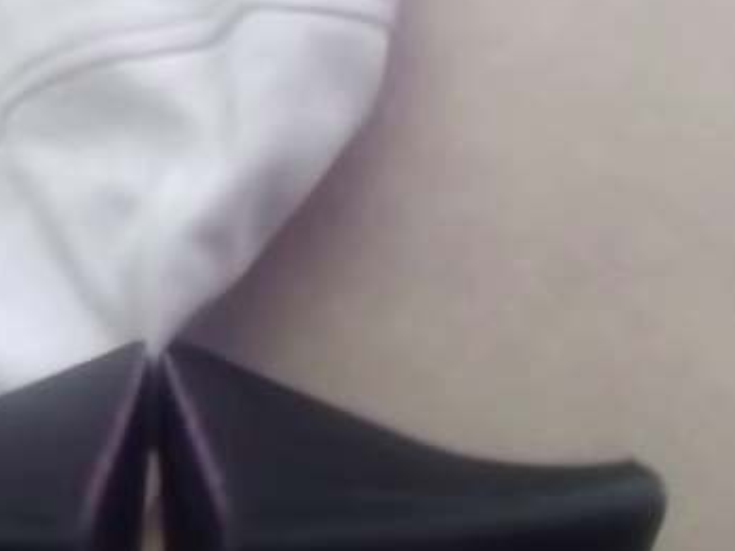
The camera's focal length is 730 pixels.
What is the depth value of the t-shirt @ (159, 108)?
11.3 cm
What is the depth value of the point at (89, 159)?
12.2 cm
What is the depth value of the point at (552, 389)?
9.7 cm
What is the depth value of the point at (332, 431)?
6.9 cm
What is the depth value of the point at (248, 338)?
11.1 cm
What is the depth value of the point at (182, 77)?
11.0 cm
